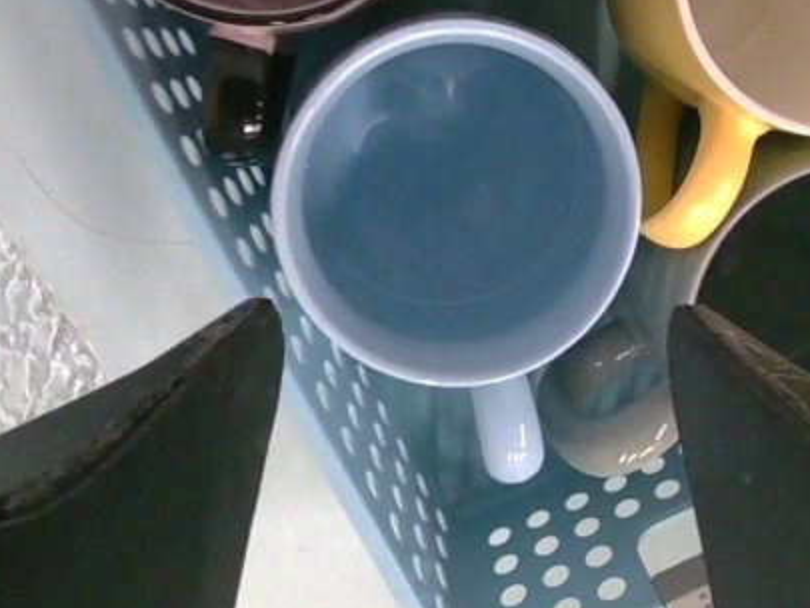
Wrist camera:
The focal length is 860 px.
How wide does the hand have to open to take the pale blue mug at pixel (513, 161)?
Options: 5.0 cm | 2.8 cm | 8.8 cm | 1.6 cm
8.8 cm

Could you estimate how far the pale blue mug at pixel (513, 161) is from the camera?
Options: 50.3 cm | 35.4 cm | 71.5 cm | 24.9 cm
24.9 cm

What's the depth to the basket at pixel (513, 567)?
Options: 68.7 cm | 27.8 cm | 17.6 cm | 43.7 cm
27.8 cm

